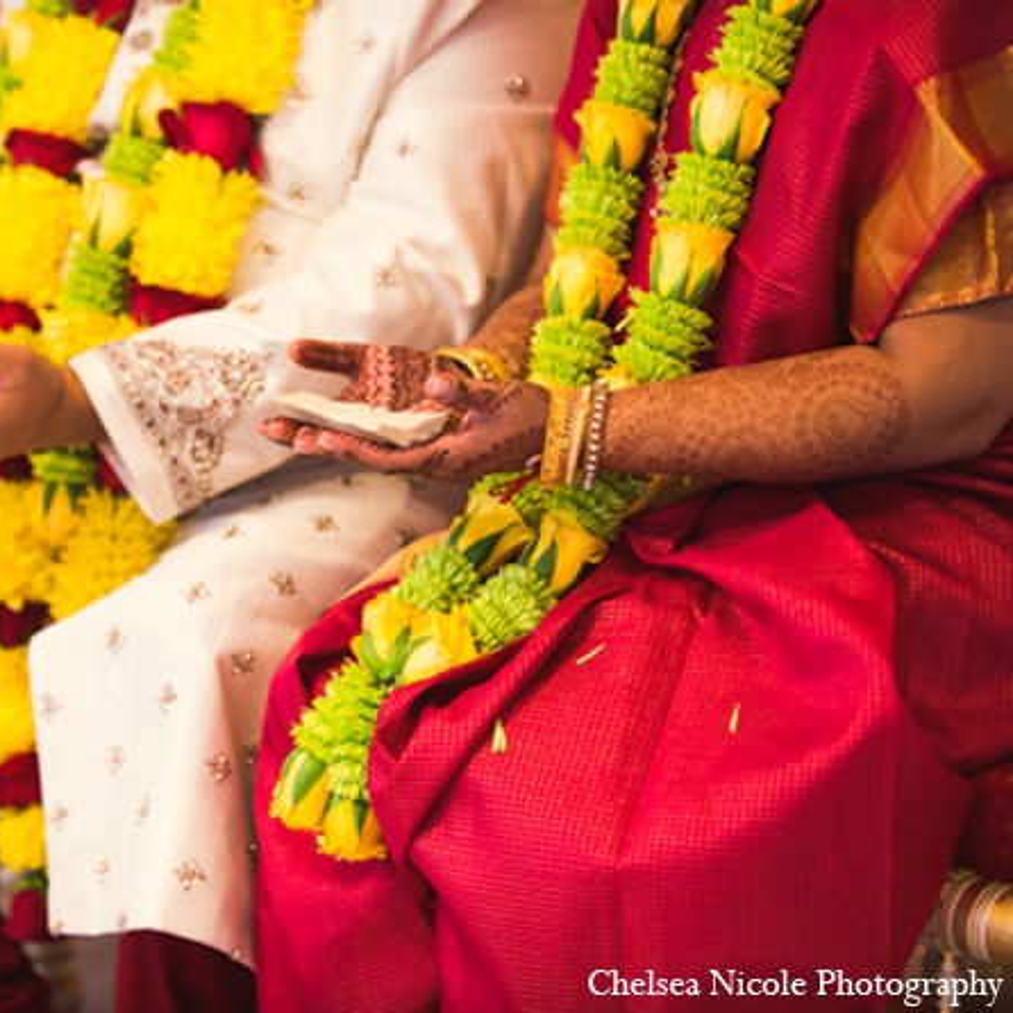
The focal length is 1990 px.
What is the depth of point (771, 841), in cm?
104.7
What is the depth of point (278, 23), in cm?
146.0
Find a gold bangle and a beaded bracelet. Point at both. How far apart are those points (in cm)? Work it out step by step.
Gold bangle: at (557, 434), depth ≈ 117.8 cm
Beaded bracelet: at (596, 434), depth ≈ 117.3 cm
Gap in the image plane ≈ 2.2 cm
Depth gap = 117.8 - 117.3 = 0.5 cm
Total distance = √(gap in the image plane² + depth gap²) = √(2.2² + 0.5²) = 2.3 cm
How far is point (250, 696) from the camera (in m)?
1.306
